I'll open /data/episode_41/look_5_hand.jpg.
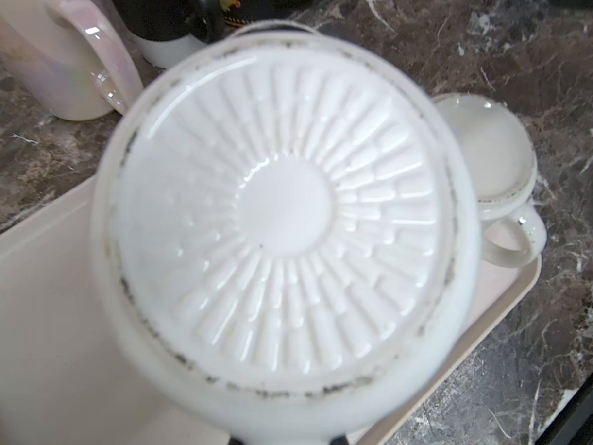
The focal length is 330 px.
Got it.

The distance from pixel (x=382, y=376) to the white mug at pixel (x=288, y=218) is 0.035m.
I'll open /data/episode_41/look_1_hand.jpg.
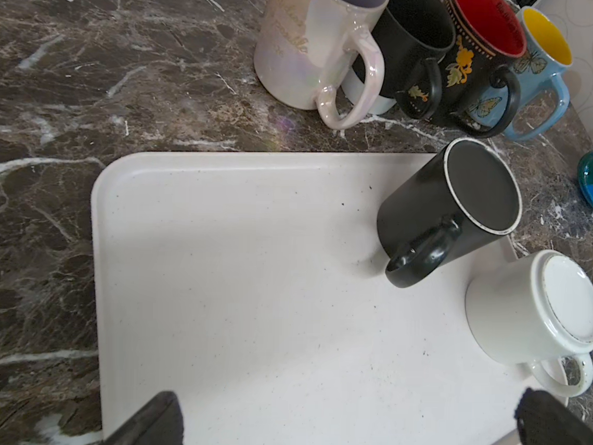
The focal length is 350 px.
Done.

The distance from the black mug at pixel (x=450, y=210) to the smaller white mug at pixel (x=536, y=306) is 0.104m.
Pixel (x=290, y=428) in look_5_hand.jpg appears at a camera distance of 0.059m.
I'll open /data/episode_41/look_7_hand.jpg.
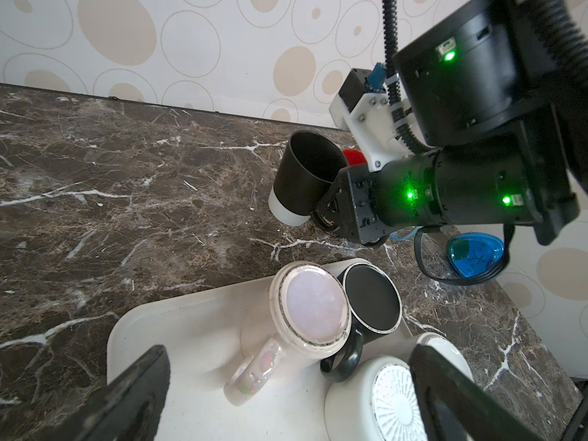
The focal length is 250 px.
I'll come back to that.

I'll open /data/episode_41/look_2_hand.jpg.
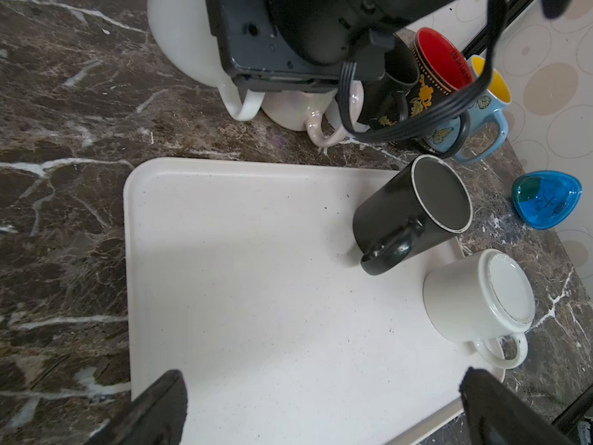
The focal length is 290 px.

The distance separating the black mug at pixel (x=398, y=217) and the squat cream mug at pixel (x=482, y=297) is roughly 0.110m.
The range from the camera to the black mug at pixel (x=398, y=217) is 0.265m.
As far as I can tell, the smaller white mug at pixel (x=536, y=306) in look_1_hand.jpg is 0.249m from the camera.
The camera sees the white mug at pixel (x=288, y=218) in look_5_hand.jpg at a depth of 0.071m.
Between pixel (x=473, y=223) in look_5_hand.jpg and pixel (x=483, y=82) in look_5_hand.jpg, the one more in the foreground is pixel (x=473, y=223) in look_5_hand.jpg.
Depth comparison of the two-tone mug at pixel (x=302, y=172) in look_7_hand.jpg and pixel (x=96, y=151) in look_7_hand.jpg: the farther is pixel (x=96, y=151) in look_7_hand.jpg.
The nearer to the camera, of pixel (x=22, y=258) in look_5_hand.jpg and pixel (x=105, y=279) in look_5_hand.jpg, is pixel (x=105, y=279) in look_5_hand.jpg.
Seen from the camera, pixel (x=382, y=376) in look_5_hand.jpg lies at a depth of 0.061m.
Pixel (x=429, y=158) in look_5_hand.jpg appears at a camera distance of 0.074m.
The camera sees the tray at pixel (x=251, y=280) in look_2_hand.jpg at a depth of 0.255m.
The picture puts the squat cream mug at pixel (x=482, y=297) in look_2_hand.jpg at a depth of 0.259m.
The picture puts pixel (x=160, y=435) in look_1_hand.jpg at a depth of 0.092m.
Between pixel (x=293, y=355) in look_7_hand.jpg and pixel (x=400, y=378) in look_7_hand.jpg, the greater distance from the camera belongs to pixel (x=400, y=378) in look_7_hand.jpg.
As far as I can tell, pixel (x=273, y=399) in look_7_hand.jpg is 0.272m from the camera.
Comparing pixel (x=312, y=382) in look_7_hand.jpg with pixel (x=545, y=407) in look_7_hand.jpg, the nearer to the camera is pixel (x=312, y=382) in look_7_hand.jpg.
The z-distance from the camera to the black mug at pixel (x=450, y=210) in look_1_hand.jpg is 0.240m.
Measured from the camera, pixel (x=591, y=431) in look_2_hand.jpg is 0.322m away.
